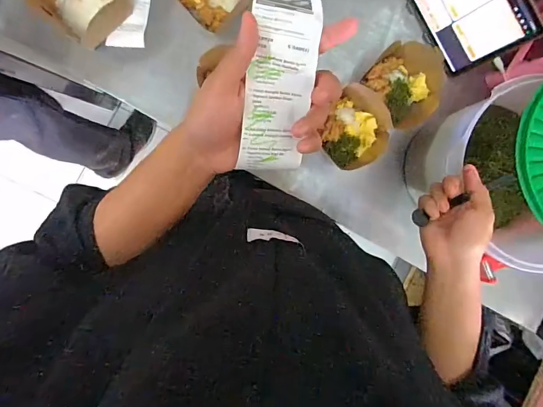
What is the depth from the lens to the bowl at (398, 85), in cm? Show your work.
Edges: (386, 48), (433, 113)
Actual size across the view ≈ 13.8 cm
Apparent size = √((433 − 386)² + (113 − 48)²) = 80 px
Focal length ≈ 380 px
Depth = focal length × actual size ÷ apparent size = 380 × 13.8 ÷ 80 = 65.5 cm
